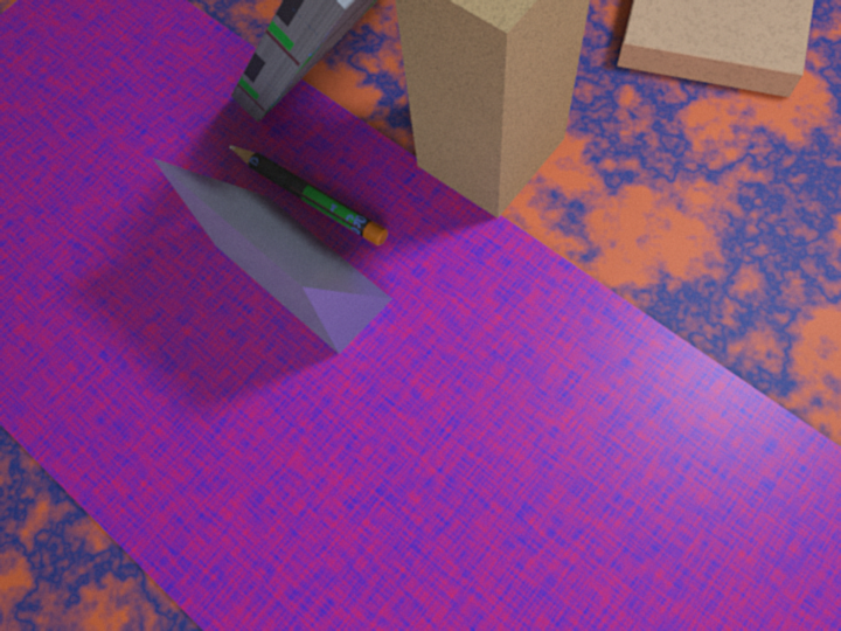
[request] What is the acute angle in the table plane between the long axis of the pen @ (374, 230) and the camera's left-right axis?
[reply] 35°
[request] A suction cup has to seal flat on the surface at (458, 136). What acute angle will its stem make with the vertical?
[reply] 90°
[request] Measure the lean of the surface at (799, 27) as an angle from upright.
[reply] 90°
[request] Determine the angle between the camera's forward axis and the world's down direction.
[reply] 21°
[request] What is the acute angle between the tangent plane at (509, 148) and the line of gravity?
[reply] 0°
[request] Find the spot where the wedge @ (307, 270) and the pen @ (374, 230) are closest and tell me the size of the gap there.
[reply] 0.9cm
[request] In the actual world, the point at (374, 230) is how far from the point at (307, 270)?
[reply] 7.8cm
